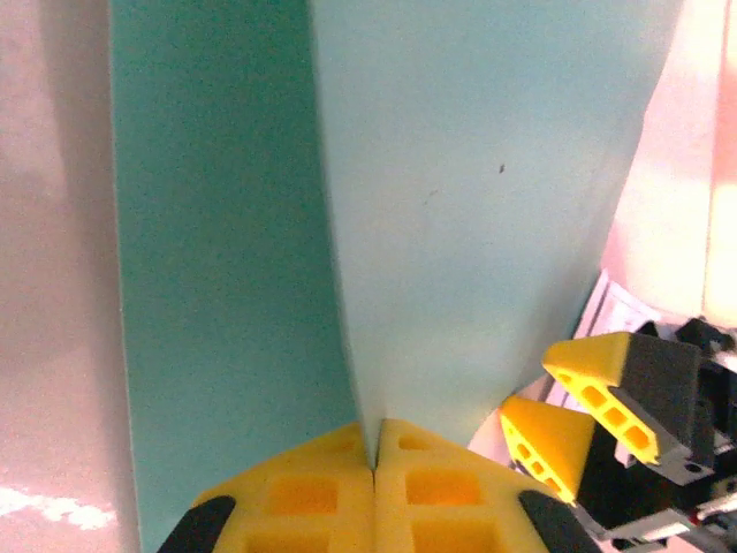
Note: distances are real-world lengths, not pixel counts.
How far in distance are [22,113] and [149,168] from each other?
24mm

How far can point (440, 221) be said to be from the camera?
0.177 meters

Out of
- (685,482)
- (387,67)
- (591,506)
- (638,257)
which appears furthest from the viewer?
(638,257)

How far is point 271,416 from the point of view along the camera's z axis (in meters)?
0.145

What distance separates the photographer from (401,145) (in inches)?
5.92

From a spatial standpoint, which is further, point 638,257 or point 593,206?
point 638,257

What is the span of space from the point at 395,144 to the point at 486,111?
5.5 centimetres

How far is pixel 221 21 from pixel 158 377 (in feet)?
0.288

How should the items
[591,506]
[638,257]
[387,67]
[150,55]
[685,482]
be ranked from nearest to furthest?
[150,55], [387,67], [685,482], [591,506], [638,257]

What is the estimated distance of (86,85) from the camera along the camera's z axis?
0.090 meters

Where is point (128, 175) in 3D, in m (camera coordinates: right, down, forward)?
(-0.053, -0.022, 0.099)

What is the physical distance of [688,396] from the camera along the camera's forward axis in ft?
0.642

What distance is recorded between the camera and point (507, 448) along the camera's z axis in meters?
0.298

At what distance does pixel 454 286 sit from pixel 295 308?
83mm

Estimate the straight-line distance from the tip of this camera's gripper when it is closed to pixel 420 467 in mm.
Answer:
23

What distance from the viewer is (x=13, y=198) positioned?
87 millimetres

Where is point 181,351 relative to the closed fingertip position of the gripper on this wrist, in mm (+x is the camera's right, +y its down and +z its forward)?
(-51, -15, 25)

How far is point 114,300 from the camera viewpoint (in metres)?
0.105

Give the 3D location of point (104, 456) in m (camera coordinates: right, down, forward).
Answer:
(-0.067, 0.046, 0.114)

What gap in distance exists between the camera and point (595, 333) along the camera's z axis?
35.8 centimetres

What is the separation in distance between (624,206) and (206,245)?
1.048 feet

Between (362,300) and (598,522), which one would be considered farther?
(598,522)

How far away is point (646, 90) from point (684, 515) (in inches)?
9.99

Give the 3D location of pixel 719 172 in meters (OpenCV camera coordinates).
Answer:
(0.398, -0.118, 0.509)

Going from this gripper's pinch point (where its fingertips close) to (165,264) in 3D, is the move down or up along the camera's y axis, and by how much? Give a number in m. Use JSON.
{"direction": "up", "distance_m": 0.038}

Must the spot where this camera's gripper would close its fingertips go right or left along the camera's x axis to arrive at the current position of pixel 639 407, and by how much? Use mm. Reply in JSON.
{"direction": "right", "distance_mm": 113}

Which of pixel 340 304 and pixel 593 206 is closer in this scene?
pixel 340 304
